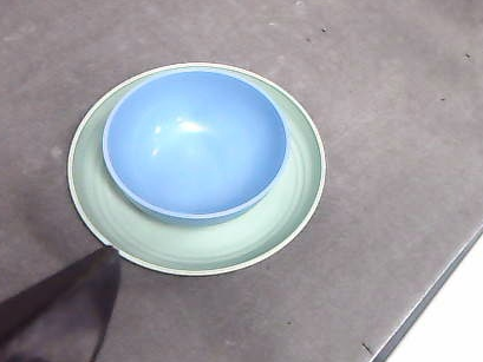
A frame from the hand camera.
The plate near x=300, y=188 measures 201 millimeters across.
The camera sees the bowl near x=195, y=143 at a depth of 467 millimeters.
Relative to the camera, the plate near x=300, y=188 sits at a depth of 448 millimeters.
